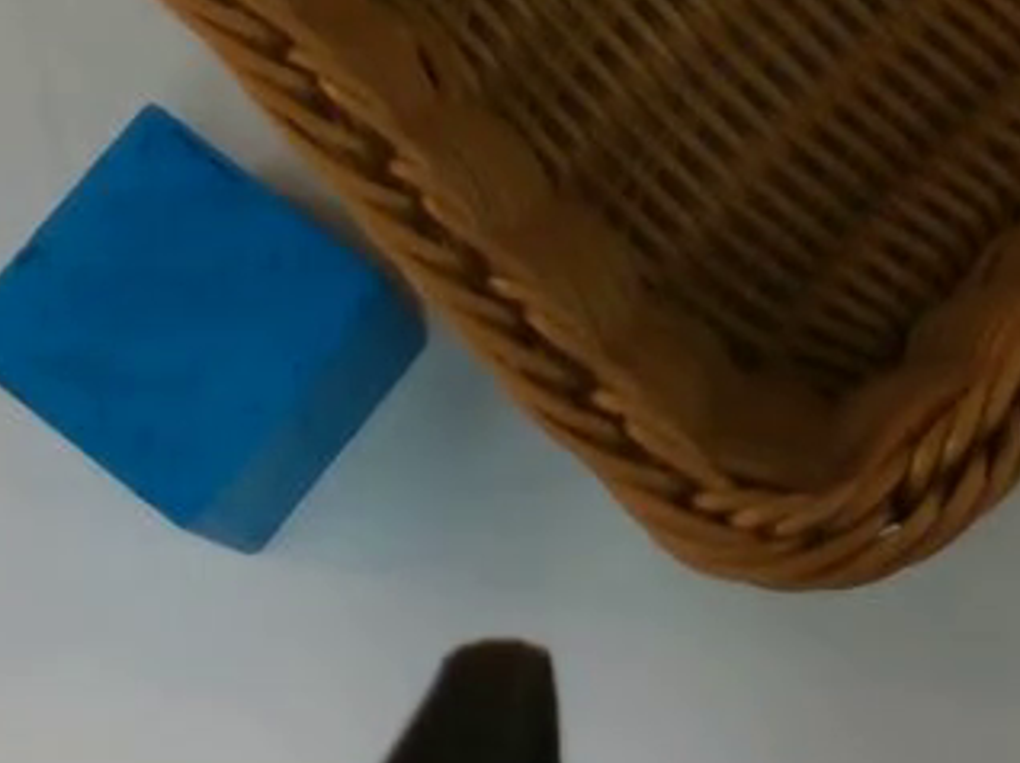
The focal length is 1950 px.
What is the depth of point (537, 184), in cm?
33.2
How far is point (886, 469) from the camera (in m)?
0.279
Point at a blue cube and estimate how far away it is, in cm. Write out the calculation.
Position in the image: (181, 322)
Opposite edges: (51, 218), (339, 447)
Size in the image = √((339 − 51)² + (447 − 218)²) = 368 px
Actual size ≈ 6.1 cm
Distance = focal length × actual size / size in the image = 1950 × 6.1 / 368 = 32.3 cm
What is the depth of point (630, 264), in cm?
33.5
